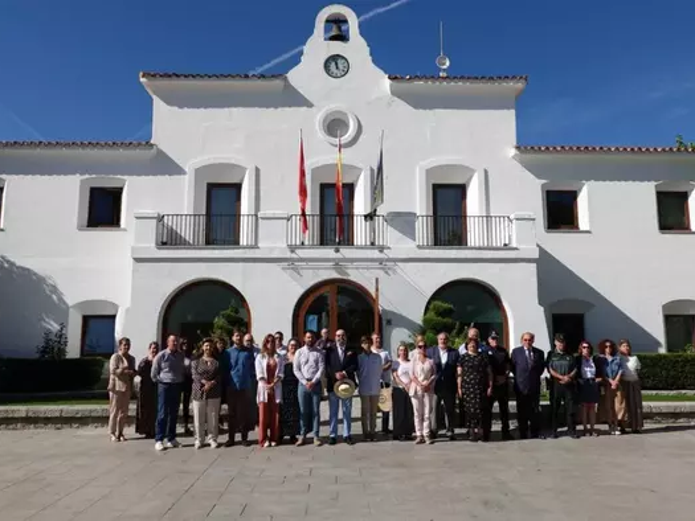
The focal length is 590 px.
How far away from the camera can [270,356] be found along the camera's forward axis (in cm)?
930

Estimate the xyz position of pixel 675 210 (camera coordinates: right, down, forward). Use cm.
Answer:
(995, -151, 1776)

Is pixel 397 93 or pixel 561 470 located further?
pixel 397 93

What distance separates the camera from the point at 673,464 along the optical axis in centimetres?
755

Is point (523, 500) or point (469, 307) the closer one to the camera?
point (523, 500)

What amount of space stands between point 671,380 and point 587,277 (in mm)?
3516

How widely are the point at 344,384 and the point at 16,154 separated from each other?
43.8ft

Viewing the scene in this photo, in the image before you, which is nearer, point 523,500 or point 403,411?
point 523,500

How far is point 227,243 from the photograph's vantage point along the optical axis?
16.8 meters

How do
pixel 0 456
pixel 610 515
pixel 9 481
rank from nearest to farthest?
pixel 610 515, pixel 9 481, pixel 0 456

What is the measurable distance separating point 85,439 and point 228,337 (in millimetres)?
4687

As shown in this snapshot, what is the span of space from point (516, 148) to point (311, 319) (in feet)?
25.5

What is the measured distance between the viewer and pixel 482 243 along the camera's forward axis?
16697mm

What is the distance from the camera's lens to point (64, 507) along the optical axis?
227 inches

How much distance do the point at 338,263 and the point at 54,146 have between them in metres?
8.95

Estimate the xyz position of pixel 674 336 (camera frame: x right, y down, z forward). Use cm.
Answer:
(957, 223, 1713)

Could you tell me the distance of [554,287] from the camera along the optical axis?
16.9 metres

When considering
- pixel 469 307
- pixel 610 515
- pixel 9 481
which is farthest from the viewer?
pixel 469 307

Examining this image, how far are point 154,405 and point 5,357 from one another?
808cm

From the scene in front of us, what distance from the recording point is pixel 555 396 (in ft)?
32.9

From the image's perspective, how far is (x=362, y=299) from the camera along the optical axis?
51.4 ft

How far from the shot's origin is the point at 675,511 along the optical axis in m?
5.49

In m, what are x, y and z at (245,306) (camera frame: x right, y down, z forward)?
(-2.71, 1.21, 15.63)
